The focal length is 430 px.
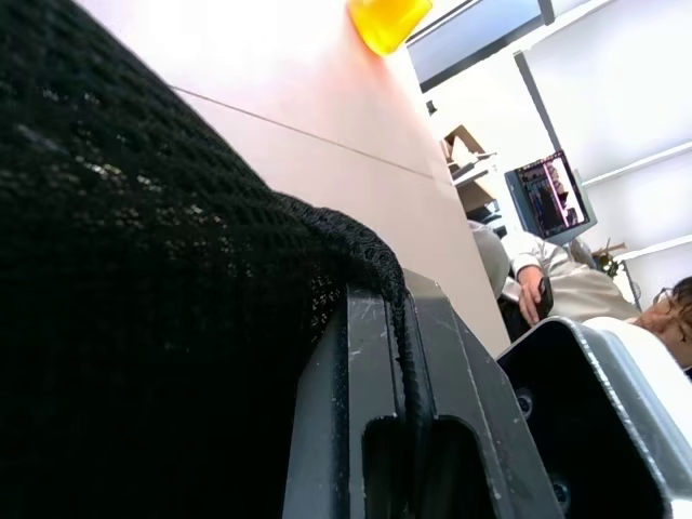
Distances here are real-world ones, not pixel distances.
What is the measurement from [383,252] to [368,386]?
2.9 centimetres

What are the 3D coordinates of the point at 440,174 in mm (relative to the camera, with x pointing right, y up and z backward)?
(146, 136, -665)

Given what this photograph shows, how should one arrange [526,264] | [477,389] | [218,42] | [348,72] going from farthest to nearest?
[526,264]
[348,72]
[218,42]
[477,389]

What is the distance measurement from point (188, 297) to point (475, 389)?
0.044m

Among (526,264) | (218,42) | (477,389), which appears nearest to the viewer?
(477,389)

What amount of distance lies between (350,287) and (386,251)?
0.010 meters

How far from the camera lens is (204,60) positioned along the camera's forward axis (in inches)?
11.07

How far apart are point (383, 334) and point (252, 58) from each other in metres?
0.322

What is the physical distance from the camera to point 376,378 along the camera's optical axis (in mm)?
60

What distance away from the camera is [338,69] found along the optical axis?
46.4 cm

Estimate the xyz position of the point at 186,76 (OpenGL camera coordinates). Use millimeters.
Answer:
(-99, 115, -262)

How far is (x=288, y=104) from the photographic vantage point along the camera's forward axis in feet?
1.152

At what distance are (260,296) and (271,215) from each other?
1.4cm

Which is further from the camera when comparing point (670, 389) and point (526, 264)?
point (526, 264)

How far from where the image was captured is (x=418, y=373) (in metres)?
0.062

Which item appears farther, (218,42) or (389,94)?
(389,94)

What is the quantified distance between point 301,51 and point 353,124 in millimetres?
87

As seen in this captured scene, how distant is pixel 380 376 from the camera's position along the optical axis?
0.061 meters

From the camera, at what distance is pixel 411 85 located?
2.267 ft

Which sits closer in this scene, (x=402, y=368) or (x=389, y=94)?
(x=402, y=368)

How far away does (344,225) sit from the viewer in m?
0.090

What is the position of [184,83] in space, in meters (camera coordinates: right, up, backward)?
(-0.099, 0.109, -0.257)

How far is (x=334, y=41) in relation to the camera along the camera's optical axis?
19.05 inches
